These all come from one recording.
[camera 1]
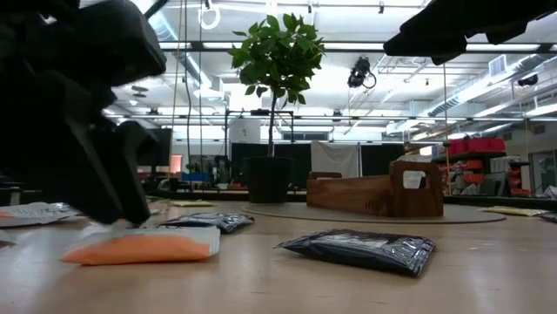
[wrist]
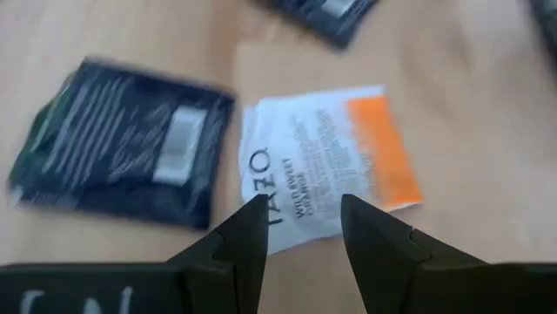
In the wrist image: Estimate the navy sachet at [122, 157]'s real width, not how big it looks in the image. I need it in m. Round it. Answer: 0.07 meters
